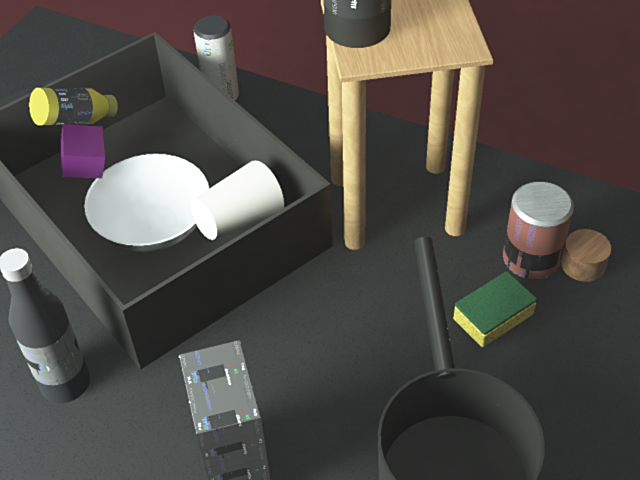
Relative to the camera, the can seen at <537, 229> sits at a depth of 1.18 m.
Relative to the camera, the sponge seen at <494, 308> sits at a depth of 1.19 m.
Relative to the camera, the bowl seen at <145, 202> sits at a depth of 1.36 m.
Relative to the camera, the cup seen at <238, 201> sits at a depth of 1.23 m.
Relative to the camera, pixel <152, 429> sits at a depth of 1.13 m.
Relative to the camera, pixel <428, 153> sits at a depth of 1.37 m.
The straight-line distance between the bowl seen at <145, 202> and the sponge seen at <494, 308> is 0.50 m.
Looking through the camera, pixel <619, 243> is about 1.29 m away.
